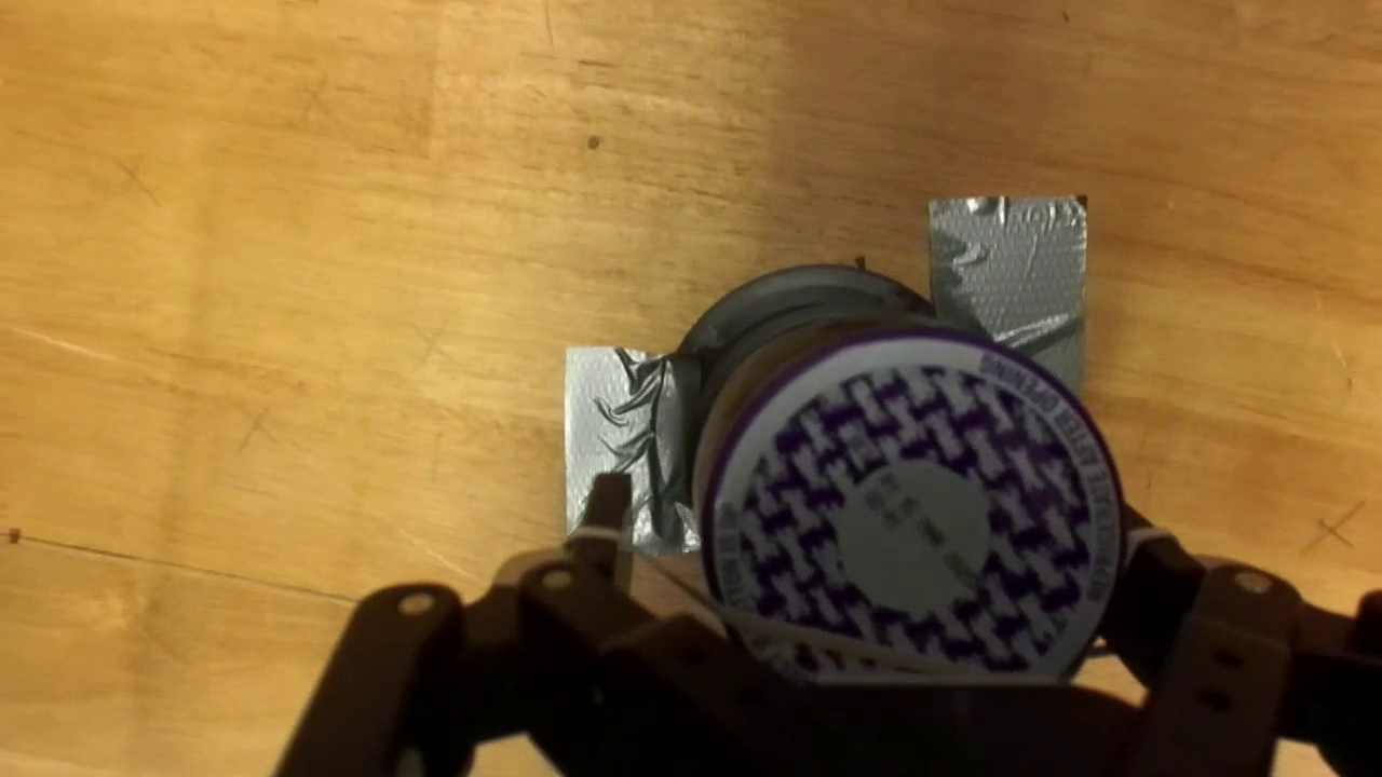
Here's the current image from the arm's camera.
How wide is the purple-edged lid at 913,500, for grasping purposes? Give it in millimetres. A rough figure will do. Use a full sentence. -> A grasp on the purple-edged lid at 913,500 requires a jaw opening of about 68 mm.
Camera-to-purple-edged lid at 913,500 range? Give it in millimetres. A rough figure will do. Use a full sentence. -> The purple-edged lid at 913,500 sits 132 mm from the camera.
